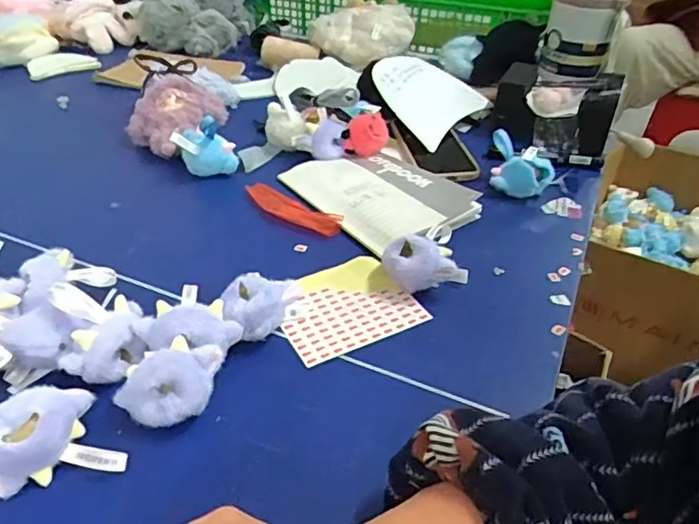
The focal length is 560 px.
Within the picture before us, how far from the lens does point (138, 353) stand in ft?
1.431

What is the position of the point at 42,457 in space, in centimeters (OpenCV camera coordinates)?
(-19.4, 12.3, 35.1)

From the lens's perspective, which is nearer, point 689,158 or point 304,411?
point 304,411

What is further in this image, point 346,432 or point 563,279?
point 563,279

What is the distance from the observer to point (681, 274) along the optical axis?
91.0 cm

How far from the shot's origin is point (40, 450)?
0.349 metres

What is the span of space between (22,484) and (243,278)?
0.206 metres

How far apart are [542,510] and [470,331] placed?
8.42 inches

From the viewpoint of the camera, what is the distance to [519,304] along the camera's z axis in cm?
50.7

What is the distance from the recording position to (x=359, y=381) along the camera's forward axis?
1.417ft

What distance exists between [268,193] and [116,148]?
25.3 centimetres

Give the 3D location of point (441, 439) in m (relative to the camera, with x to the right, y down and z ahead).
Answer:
(0.050, 0.096, 0.302)

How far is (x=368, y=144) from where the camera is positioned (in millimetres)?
700

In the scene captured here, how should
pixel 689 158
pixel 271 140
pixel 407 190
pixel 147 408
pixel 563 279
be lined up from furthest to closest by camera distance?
pixel 689 158 > pixel 271 140 > pixel 407 190 > pixel 563 279 > pixel 147 408

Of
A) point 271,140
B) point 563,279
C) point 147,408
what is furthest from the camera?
point 271,140

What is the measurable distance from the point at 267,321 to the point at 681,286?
783 millimetres

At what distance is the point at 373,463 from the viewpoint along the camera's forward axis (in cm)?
37.2

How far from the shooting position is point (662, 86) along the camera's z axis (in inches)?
57.38

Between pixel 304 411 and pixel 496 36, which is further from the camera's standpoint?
pixel 496 36

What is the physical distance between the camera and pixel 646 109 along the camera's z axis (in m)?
1.570

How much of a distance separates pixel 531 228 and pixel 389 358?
0.254 metres

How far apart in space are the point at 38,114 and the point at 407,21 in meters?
0.622

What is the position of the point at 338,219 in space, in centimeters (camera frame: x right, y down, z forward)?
(-1.1, -4.5, 58.7)
